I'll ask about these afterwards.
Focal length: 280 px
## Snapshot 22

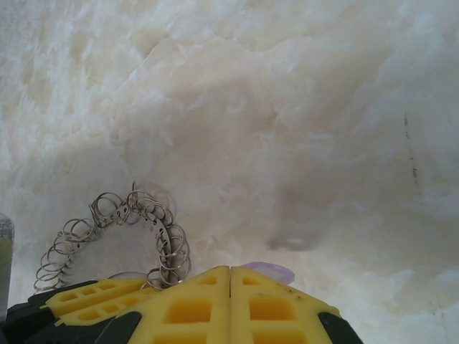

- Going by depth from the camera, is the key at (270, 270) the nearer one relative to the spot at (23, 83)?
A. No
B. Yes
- B
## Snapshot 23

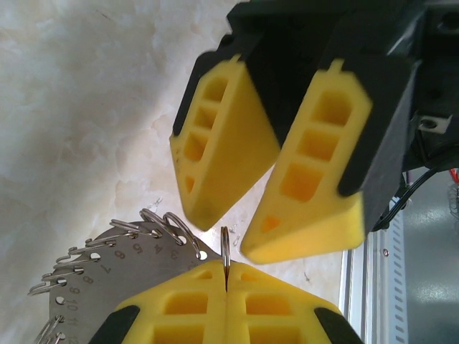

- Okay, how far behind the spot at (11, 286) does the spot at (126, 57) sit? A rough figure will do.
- 3 in
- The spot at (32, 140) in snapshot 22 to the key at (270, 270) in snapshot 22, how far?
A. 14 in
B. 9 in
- A
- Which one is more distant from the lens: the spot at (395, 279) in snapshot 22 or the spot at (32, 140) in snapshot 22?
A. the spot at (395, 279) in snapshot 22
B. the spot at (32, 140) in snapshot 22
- B
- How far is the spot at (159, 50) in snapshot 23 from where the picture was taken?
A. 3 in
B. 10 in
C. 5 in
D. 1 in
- B
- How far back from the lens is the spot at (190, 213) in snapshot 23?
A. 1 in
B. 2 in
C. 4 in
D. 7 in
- C
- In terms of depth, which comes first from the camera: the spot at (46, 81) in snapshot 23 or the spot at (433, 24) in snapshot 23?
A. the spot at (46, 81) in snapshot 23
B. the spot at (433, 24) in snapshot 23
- B
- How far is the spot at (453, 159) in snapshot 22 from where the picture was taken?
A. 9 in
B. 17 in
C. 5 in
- C
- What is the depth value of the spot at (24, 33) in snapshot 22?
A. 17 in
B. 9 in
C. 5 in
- A
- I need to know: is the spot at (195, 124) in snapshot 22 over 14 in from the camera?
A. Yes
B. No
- B
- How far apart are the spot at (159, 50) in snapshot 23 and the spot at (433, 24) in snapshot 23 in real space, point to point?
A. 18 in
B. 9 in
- B
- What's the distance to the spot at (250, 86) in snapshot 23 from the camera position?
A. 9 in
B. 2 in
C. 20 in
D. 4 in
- D
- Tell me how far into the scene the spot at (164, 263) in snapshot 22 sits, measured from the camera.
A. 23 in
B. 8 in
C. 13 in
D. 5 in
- B
